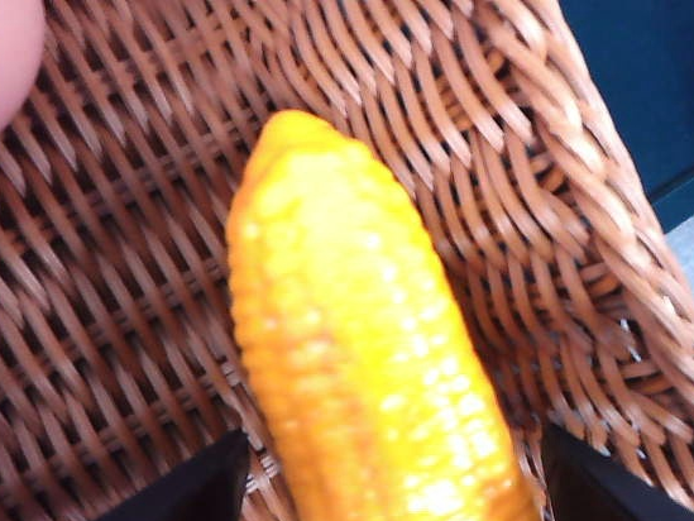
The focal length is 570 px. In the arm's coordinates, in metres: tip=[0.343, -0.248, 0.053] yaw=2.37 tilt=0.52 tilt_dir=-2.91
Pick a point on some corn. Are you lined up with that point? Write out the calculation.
Corn: pixel (377, 405)
Where the gripper would land: (402, 442)
Error right in the picture ≈ -0.011 m
Error up in the picture ≈ 0.010 m
Picture right, in the arm's axes = (cos(yaw), sin(yaw)) = (cos(2.37), sin(2.37)) = (-0.717, 0.697)
Picture up, in the arm's axes = (-sin(yaw), cos(yaw)) = (-0.697, -0.717)
Move = error right · picture right + error up · picture up = -0.011 · (-0.717, 0.697) + 0.010 · (-0.697, -0.717) = (0.001, -0.015) m
Goal = tip + move = (0.343, -0.248) + (0.001, -0.015) = (0.344, -0.263) m
Distance to move = √(0.001² + (-0.015)²) = 0.015 m
Lined up (within 0.02 m)? 0.015 < 0.02, so yes
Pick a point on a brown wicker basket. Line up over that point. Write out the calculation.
Brown wicker basket: pixel (553, 228)
Where the gripper would land: (402, 442)
Error right in the picture ≈ 0.023 m
Error up in the picture ≈ 0.042 m
Picture right, in the arm's axes = (cos(yaw), sin(yaw)) = (cos(2.37), sin(2.37)) = (-0.717, 0.697)
Picture up, in the arm's axes = (-sin(yaw), cos(yaw)) = (-0.697, -0.717)
Move = error right · picture right + error up · picture up = 0.023 · (-0.717, 0.697) + 0.042 · (-0.697, -0.717) = (-0.046, -0.014) m
Goal = tip + move = (0.343, -0.248) + (-0.046, -0.014) = (0.297, -0.262) m
Distance to move = √((-0.046)² + (-0.014)²) = 0.048 m
Lined up to begin with (within 0.02 m)? 0.048 ≥ 0.02, so no
